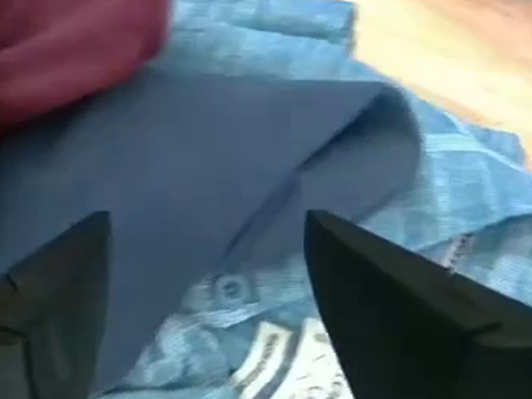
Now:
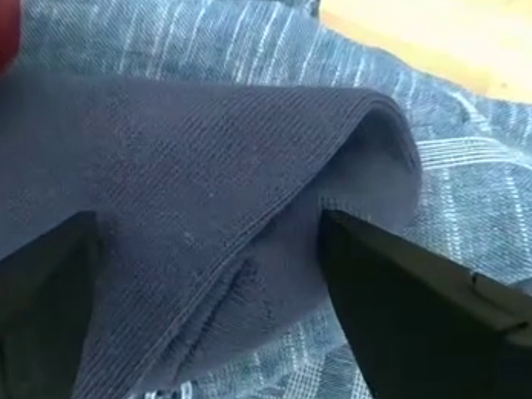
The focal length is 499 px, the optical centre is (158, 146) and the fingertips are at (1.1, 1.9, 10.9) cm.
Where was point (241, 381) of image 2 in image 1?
[284, 289]
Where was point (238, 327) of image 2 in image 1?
[284, 237]
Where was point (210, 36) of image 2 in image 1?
[277, 55]
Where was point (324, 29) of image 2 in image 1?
[355, 59]
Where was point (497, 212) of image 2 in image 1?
[473, 182]
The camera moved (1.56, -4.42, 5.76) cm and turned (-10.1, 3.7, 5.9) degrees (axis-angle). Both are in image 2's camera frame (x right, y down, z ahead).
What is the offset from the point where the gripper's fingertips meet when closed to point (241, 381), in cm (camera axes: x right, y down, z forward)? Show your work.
Same point in image 1: (284, 289)
Lens distortion: small
Without the rotation = (284, 289) rotated by (10.1, -3.7, -5.9) degrees = (256, 185)
Disparity in y = 185 - 381 = -196 px
Pixels from centre = 185 - 146 = 39 px
Depth = (focal length × move down - pixels from centre × move ahead) / disparity = (499 × (-4.42) - 39 × 5.76) / (-196) = (-2205.58 - 224.64) / (-196) = -2430.22 / (-196) = 12.4 cm
Right of the camera = (x - centre x) × depth / focal length = (241 - 158) × 12.4 / 499 = 2.1 cm
Down from the camera = (y - centre y) × depth / focal length = (381 - 146) × 12.4 / 499 = 5.8 cm
From the fingertips = (right, down, depth) - fingertips = (2.1, 5.8, 12.4) - (1.1, 1.9, 10.9) = (1.0, 3.9, 1.5) cm
Is that point where the fingertips would close? no
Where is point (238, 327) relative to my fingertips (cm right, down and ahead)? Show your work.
Same point in image 1: (284, 237)
Lens distortion: small
Without the rotation = (284, 237) rotated by (10.1, -3.7, -5.9) degrees = (253, 136)
Disparity in y = 136 - 327 = -191 px
Pixels from centre = 136 - 146 = -10 px
Depth = (focal length × move down - pixels from centre × move ahead) / disparity = (499 × (-4.42) - (-10) × 5.76) / (-191) = (-2205.58 - (-57.6)) / (-191) = -2147.98 / (-191) = 11.2 cm
Right of the camera = (x - centre x) × depth / focal length = (238 - 158) × 11.2 / 499 = 1.8 cm
Down from the camera = (y - centre y) × depth / focal length = (327 - 146) × 11.2 / 499 = 4.1 cm
From the fingertips = (right, down, depth) - fingertips = (1.8, 4.1, 11.2) - (1.1, 1.9, 10.9) = (0.7, 2.2, 0.3) cm
Is that point where the fingertips would close? no
